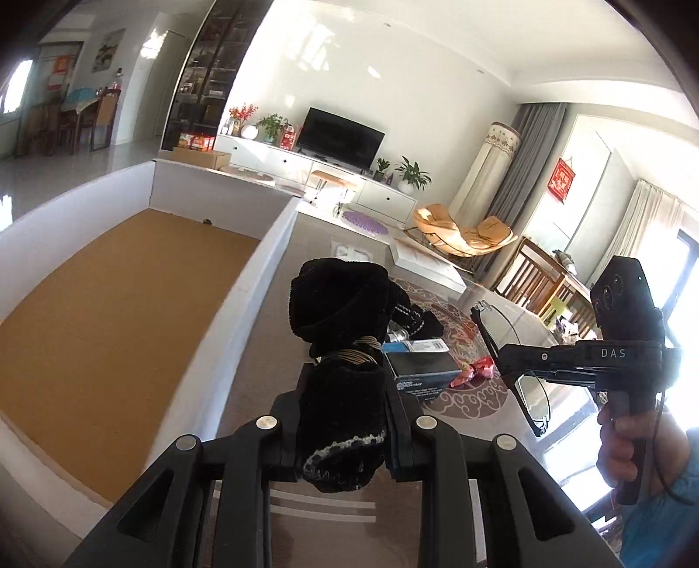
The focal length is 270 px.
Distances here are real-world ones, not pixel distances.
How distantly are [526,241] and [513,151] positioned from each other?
42.77 inches

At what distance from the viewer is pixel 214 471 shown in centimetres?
6.0

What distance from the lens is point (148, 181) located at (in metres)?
0.375

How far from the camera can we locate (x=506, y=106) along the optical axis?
2.193 metres

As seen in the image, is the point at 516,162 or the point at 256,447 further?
the point at 516,162

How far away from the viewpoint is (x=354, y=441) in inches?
2.77

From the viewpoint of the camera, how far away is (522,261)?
7.036 feet

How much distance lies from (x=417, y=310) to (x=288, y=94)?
10.300 feet

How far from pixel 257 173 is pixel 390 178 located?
1497 mm

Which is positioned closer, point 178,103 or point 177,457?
point 177,457

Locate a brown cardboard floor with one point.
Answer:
(109, 315)

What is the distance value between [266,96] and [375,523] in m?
3.454

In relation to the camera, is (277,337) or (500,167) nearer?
(277,337)

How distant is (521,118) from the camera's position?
2.141 metres

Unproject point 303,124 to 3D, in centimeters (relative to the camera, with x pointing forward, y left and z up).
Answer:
(247.0, 42.4, 196.3)

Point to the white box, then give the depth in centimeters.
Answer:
(262, 258), 22.8 centimeters

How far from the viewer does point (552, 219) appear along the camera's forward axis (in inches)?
81.01

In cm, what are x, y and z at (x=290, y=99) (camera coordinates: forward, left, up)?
(235.8, 58.8, 230.0)

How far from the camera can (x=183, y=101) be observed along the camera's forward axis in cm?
213.3
